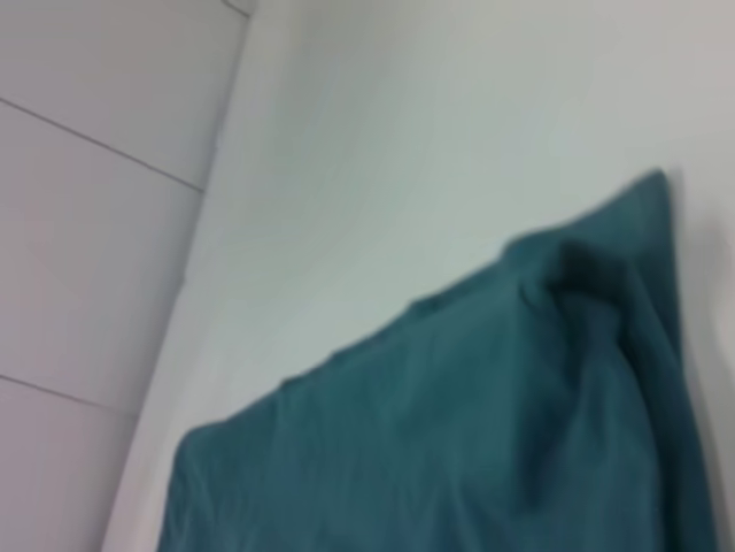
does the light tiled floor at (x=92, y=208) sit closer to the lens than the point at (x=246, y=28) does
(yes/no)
Yes
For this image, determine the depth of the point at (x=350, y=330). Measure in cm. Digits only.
51.6
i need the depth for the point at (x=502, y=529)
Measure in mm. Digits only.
300
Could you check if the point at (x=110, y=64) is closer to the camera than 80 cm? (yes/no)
No
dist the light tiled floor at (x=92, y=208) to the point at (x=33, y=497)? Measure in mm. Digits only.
428
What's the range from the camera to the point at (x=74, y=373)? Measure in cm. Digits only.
102.1
